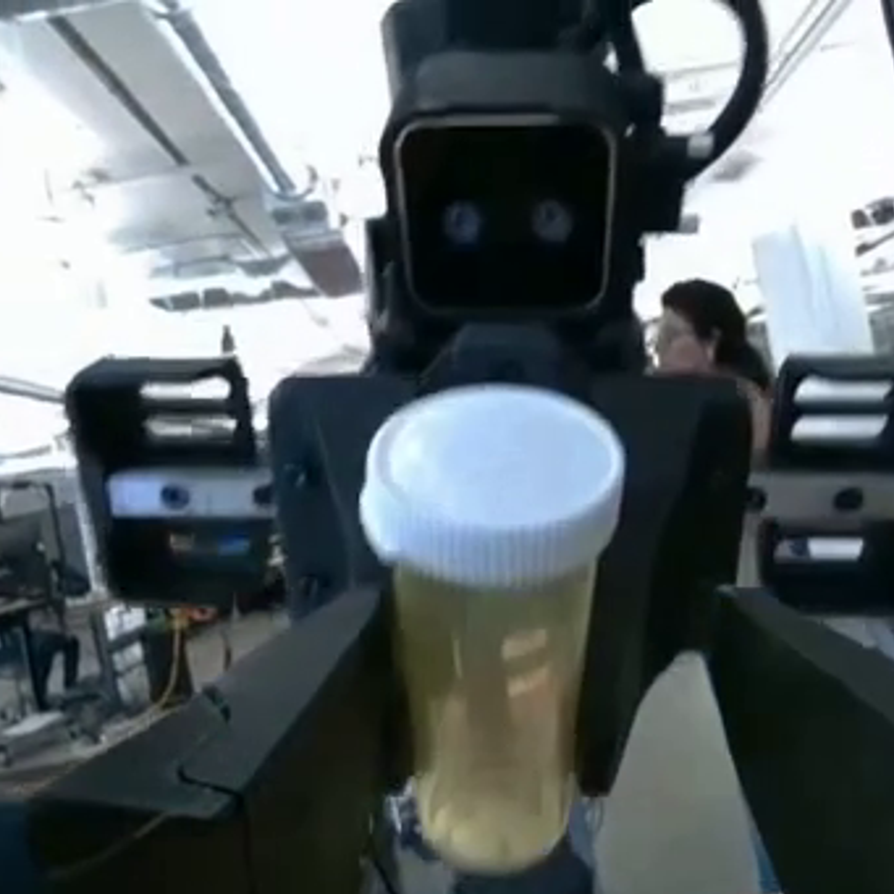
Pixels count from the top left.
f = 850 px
1. How far am I from the bottle, measured at the fingertips?
1.2 centimetres
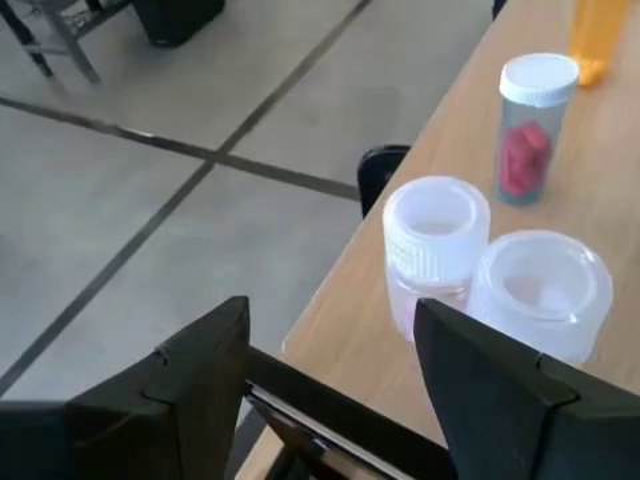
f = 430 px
2. How far am I from the orange bottle at pixel (594, 22), measured at the fingertips?
21.6 centimetres
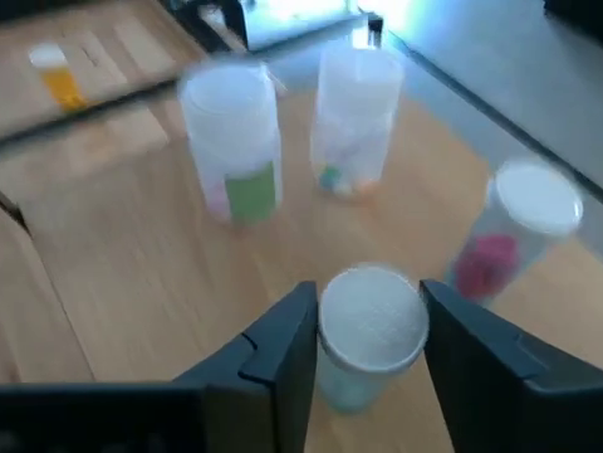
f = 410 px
3. How far am I from the white cap at pixel (538, 195), measured at the fingertips?
5.8 centimetres
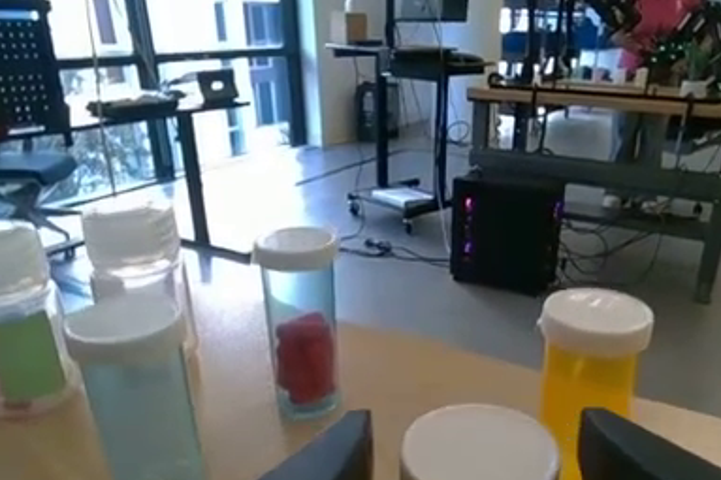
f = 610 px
4. How far am I from the yellow bottle at pixel (477, 452), measured at the fingertips?
1.0 centimetres
